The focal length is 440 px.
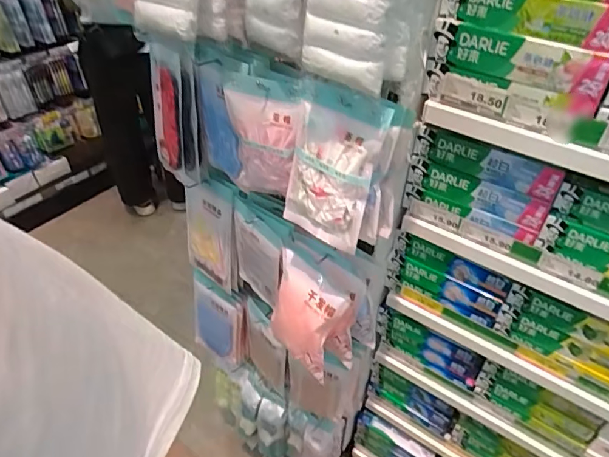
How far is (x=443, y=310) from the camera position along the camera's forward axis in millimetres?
880

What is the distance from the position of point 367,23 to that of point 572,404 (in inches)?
32.12

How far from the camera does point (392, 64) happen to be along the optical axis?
463 millimetres

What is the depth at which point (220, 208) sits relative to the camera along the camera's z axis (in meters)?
0.875

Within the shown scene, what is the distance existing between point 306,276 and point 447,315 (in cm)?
33.9

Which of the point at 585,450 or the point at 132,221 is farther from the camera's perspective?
the point at 132,221

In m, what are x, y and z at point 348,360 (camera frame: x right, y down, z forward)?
(0.085, 0.249, 0.822)

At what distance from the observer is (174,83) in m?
0.750

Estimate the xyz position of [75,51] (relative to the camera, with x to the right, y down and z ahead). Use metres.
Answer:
(-1.074, -0.832, 2.138)

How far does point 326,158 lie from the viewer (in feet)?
1.848

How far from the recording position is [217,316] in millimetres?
1086

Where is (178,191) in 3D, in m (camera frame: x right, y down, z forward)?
(-0.686, -0.204, 2.440)

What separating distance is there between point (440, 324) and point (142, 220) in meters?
1.894

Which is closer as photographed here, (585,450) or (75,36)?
(585,450)

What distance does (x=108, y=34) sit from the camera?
177.6 cm

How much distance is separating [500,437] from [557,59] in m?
0.863

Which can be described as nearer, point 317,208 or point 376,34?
point 376,34

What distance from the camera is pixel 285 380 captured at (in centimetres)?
114.0

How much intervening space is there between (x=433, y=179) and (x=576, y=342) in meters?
0.384

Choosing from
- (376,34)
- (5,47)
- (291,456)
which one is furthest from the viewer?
(5,47)

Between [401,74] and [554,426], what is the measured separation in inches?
31.95

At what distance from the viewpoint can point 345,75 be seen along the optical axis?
0.476m

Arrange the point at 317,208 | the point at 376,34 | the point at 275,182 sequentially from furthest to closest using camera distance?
the point at 275,182, the point at 317,208, the point at 376,34
